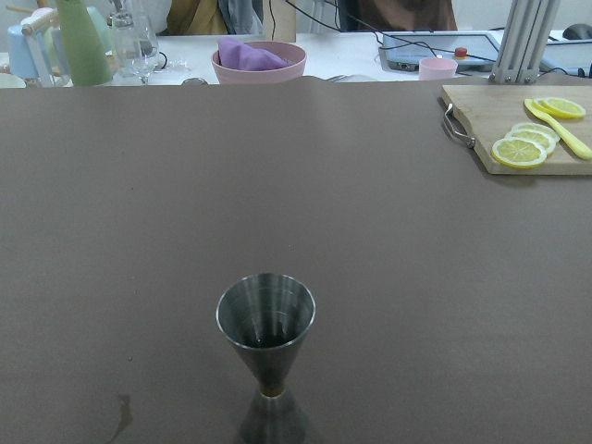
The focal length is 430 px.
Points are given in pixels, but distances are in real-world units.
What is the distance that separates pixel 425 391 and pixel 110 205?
1.197 ft

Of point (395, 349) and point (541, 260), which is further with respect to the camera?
point (541, 260)

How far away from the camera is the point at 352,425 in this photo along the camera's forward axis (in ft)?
0.910

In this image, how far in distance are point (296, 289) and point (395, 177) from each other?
32.2 cm

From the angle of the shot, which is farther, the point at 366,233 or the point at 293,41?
the point at 293,41

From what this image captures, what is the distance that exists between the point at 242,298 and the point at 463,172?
0.383 m

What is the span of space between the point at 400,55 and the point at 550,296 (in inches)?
34.47

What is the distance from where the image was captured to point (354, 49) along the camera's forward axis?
1211 mm

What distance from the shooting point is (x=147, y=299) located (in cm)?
36.3

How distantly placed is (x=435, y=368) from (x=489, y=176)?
28.5cm

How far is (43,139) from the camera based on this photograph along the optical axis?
592mm

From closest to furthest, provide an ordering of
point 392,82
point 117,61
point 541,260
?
point 541,260 → point 392,82 → point 117,61

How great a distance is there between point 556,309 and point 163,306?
1.058 ft

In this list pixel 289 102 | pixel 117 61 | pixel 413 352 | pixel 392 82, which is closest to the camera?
pixel 413 352

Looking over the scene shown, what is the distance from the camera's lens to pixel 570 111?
22.92 inches

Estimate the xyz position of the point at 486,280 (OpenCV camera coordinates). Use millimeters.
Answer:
(165, 49, 375)

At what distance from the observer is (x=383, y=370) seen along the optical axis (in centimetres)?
30.8

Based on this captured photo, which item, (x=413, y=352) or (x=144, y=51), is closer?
(x=413, y=352)

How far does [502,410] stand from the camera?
284 millimetres

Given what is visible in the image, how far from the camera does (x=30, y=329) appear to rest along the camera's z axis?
0.339 meters

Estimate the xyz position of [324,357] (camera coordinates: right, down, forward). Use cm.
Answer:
(2.0, 9.8, 31.7)

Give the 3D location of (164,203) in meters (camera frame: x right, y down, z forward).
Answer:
(-0.145, -0.024, 0.472)

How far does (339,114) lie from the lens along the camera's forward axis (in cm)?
64.5
